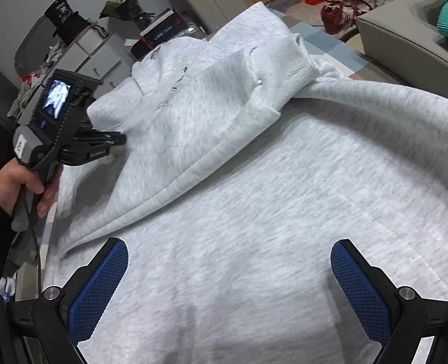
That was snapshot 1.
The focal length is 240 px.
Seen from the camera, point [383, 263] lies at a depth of 10.4 cm.
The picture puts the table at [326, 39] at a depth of 26.3 cm.
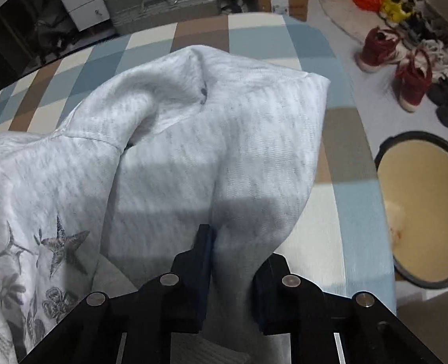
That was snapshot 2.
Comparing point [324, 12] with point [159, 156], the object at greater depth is point [324, 12].
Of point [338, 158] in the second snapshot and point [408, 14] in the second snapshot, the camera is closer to point [338, 158] in the second snapshot.
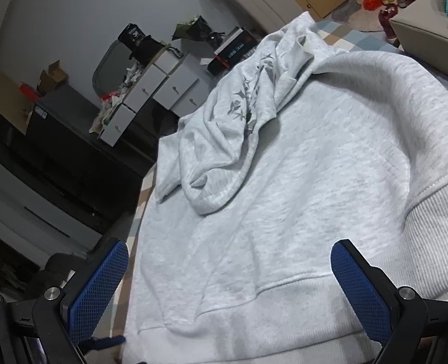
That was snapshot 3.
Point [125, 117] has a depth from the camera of 163.4 cm.
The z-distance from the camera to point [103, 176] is 198.1 cm.
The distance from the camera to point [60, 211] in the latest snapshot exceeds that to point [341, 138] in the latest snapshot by 209.7 cm.
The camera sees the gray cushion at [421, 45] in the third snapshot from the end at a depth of 12.0 cm.
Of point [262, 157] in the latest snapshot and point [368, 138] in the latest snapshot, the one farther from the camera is point [262, 157] in the latest snapshot.
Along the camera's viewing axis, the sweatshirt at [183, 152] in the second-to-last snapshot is 12.5 cm out.
